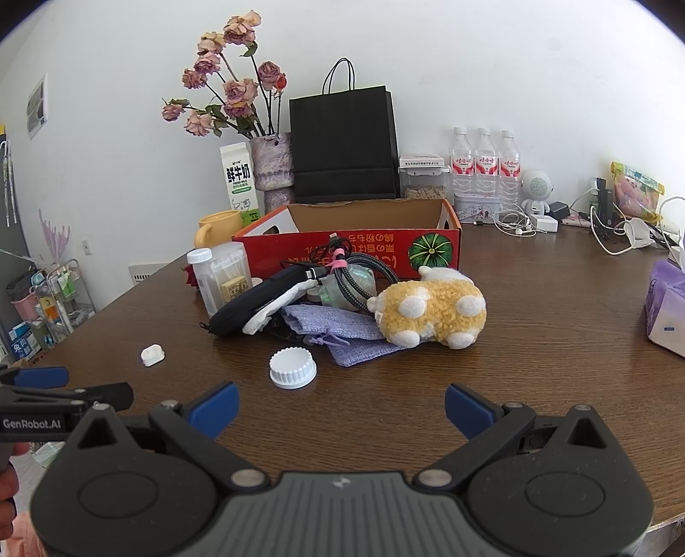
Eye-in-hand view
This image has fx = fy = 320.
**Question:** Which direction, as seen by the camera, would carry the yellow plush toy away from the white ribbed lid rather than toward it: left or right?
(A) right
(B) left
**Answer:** A

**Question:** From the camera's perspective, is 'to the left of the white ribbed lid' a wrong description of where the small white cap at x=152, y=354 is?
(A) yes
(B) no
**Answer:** B

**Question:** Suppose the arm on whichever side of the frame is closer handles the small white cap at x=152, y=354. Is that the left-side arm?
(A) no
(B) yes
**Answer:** B

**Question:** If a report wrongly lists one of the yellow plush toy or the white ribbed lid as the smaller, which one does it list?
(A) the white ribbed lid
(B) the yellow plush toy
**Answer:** B

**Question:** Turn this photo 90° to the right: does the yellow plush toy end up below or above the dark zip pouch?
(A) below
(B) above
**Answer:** A

